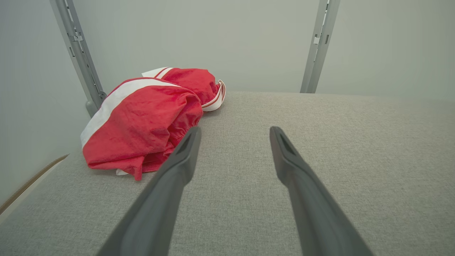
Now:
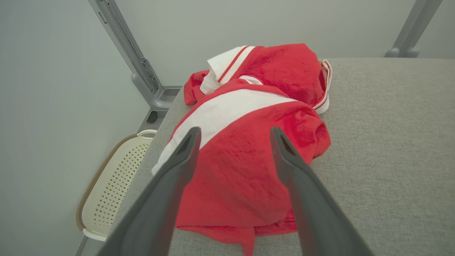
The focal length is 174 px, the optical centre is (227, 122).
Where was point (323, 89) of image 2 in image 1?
[214, 93]
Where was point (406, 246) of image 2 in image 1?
[248, 173]
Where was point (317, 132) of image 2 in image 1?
[192, 102]
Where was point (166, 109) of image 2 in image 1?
hidden
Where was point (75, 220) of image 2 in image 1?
out of view
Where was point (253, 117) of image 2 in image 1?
[151, 88]
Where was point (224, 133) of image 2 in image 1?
[131, 94]
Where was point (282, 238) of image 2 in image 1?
hidden
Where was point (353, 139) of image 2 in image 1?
[233, 124]
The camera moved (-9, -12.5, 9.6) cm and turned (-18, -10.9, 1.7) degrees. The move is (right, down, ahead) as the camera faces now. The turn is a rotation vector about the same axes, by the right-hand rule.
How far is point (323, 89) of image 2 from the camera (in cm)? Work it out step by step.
In image 1: (214, 93)
Lens distortion: small
Corrected for the turn = (214, 93) rotated by (18, 10.9, -1.7) degrees = (246, 31)
Disparity in x = 246 - 323 = -77 px
Pixels from centre = 246 - 227 = 19 px
Depth = (focal length * move right - pixels from centre * move ahead) / disparity = (174 * (-9) - 19 * 9.6) / (-77) = (-1566 - 182.4) / (-77) = -1748.4 / (-77) = 22.7 cm
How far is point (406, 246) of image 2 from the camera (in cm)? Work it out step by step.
In image 1: (248, 173)
Lens distortion: too large to triangulate
Depth ≈ 14.9 cm
